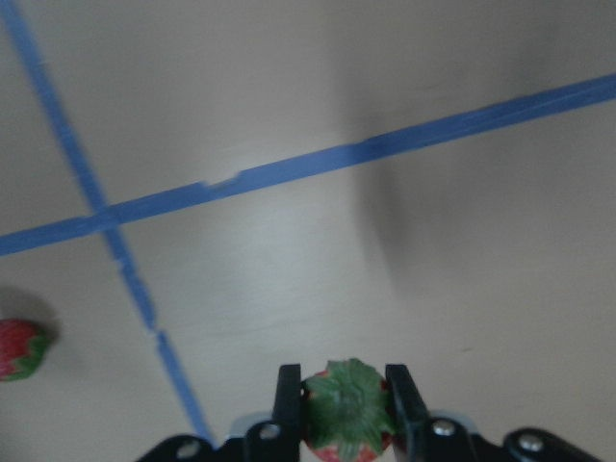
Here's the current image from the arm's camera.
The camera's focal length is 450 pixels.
The spot at (156, 376) has a depth from the camera of 24.2 cm.
From where the picture was taken, the spot at (233, 294) is about 22.1 cm away.
The estimated depth of the spot at (384, 52) from the camera is 17.8 cm.
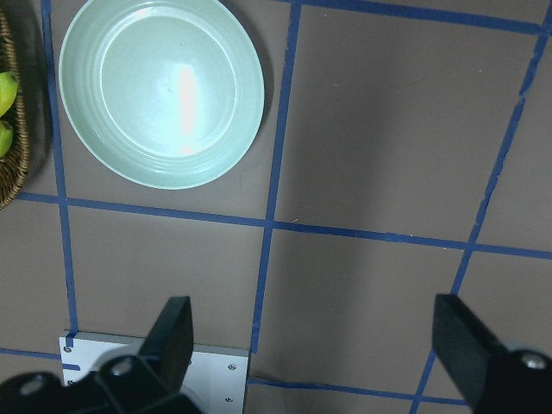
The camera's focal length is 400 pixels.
The spot at (530, 366) has a depth from the camera of 9.6 cm.
From where the picture was taken, the spot at (225, 86) is about 40.1 cm away.
The estimated depth of the spot at (86, 179) from the camera is 44.9 cm.
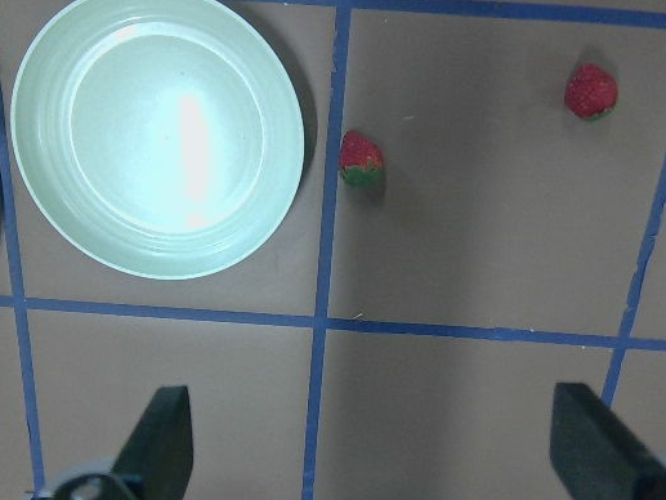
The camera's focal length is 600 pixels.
The spot at (213, 17) has a depth from the camera of 38.0 cm.
From where the picture was taken, the spot at (640, 325) is about 46.9 cm away.
The estimated depth of the spot at (470, 10) from the camera is 39.4 cm.
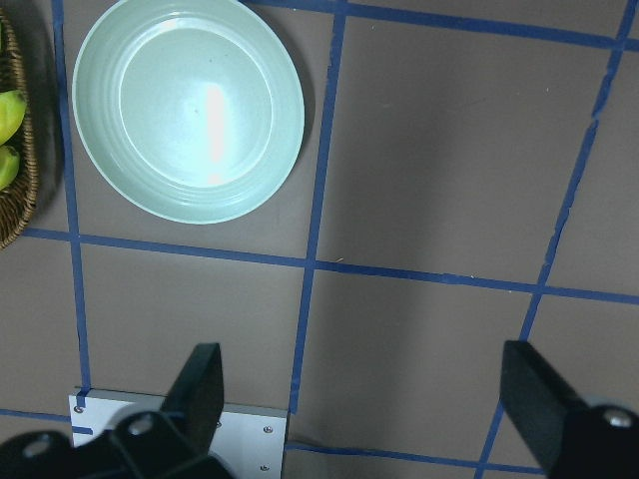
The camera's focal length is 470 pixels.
The spot at (100, 111) has a depth from the camera of 40.6 cm.
From where the picture was taken, the spot at (170, 338) is about 50.8 cm away.
The estimated depth of the spot at (383, 33) from the camera is 39.3 cm.
